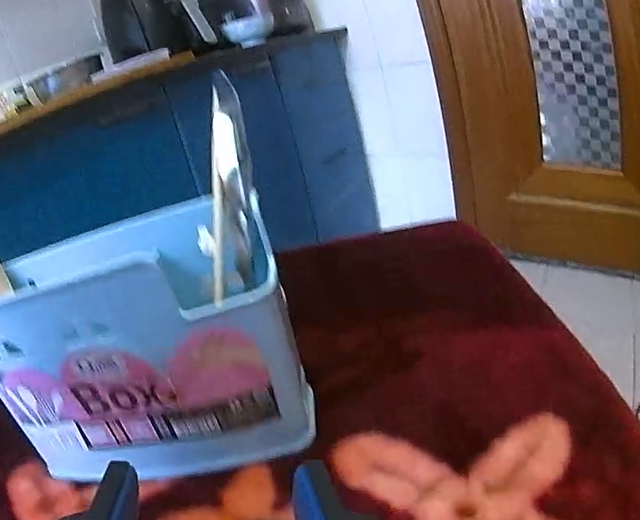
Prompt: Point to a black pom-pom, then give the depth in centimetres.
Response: I can't spot any black pom-pom.

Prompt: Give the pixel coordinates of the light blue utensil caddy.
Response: (148,355)

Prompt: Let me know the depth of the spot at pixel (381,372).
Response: about 32.6 centimeters

